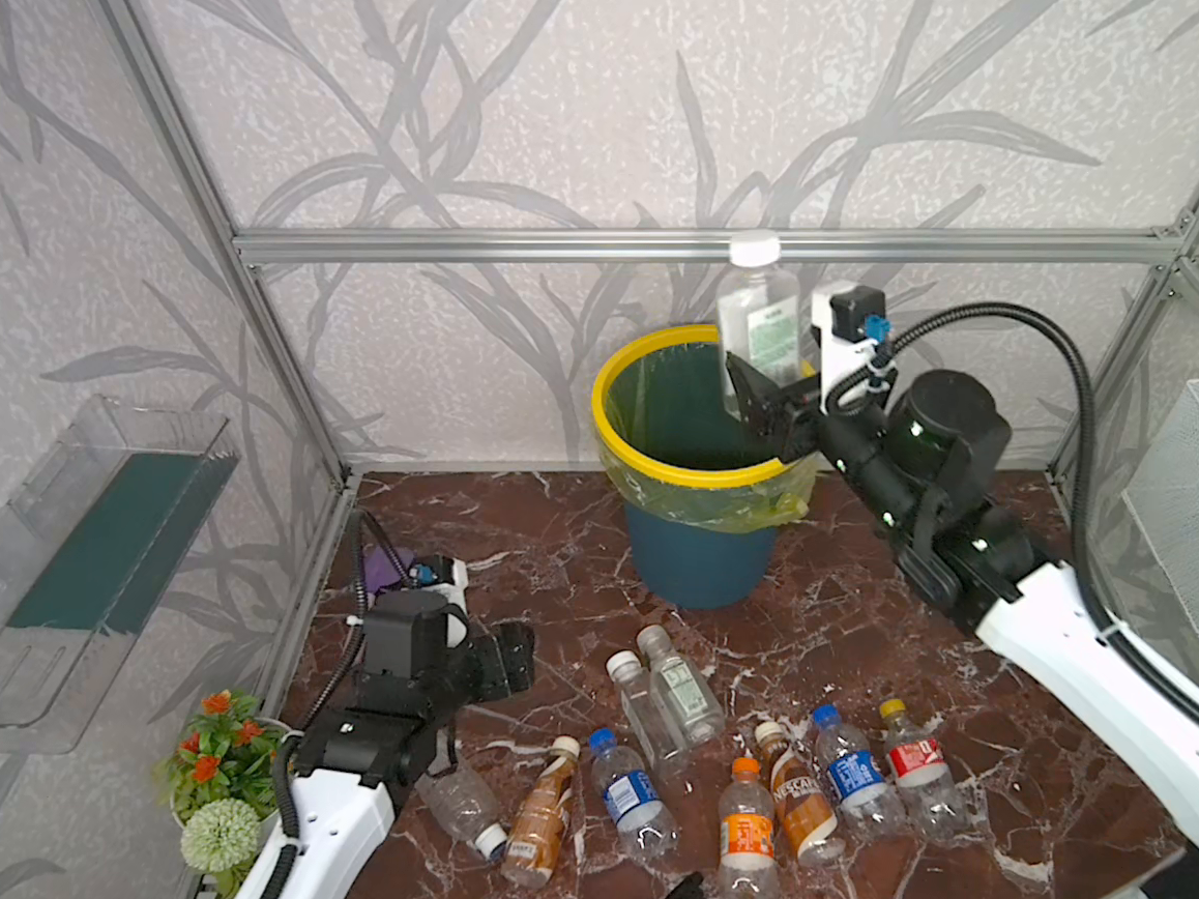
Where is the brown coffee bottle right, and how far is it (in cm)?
(798, 790), 84.0 cm
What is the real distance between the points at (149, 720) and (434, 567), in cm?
41.8
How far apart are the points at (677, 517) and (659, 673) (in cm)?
20.2
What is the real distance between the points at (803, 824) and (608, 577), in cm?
44.3
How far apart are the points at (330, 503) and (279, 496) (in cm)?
14.0
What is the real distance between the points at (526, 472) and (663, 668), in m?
0.462
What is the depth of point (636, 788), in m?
0.844
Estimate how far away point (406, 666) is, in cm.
59.1
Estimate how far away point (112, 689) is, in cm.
62.0
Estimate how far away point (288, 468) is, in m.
1.158
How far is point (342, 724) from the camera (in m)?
0.565
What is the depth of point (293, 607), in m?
1.132
